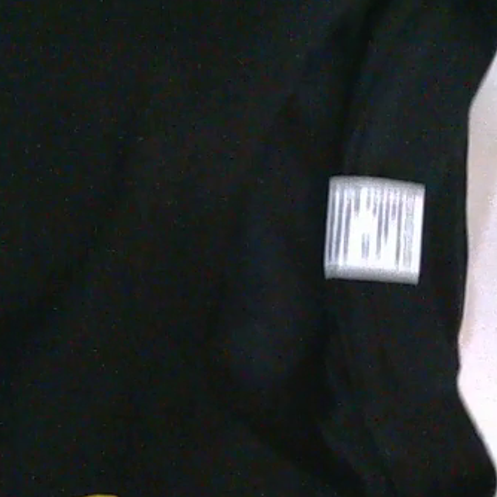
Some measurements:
1. In which direction, left or right, would the small white label located at 375,215 need to slide to be horizontally centred in this wrist-camera image?
Left.
2. quick one: in the image, would the black cloth located at 213,103 go down or up to get to the small white label located at 375,215?
Down.
3. Is the 6.3 cm finger gap wide enough to fit the small white label located at 375,215?
Yes.
4. Direction check: does moving the black cloth located at 213,103 to the small white label located at 375,215 mean going left or right in the image?
Right.
